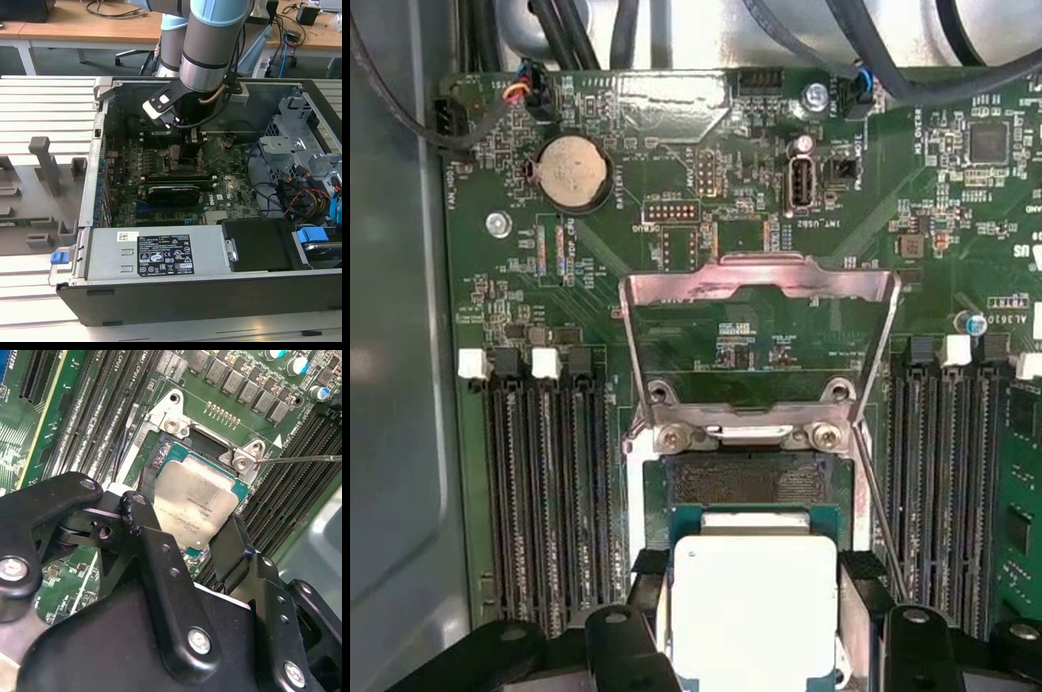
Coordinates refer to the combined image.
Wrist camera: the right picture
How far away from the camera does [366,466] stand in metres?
0.14

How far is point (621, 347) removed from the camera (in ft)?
0.58

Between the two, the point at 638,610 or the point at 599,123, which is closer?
the point at 638,610

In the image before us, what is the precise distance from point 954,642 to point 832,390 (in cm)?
8.4

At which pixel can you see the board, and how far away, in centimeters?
(954, 233), 16.9 centimeters

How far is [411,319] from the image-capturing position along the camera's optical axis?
161mm

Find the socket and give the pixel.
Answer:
(751,480)

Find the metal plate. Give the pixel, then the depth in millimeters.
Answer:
[760,275], 121 millimeters

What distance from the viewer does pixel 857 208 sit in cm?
17.0

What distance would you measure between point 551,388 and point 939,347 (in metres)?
0.12

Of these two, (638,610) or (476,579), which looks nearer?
(638,610)

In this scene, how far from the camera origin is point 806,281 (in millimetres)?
121

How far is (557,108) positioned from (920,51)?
0.11 meters

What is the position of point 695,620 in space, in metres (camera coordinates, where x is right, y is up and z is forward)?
(0.000, -0.067, 0.139)

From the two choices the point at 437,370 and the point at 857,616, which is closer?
the point at 857,616

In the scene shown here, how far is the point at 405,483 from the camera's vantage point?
0.16 m

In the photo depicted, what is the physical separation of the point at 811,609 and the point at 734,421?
0.05m

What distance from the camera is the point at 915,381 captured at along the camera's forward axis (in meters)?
0.17

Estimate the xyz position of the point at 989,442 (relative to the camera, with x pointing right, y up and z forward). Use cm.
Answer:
(9.1, -3.0, 17.1)

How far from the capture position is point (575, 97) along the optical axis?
0.17 m
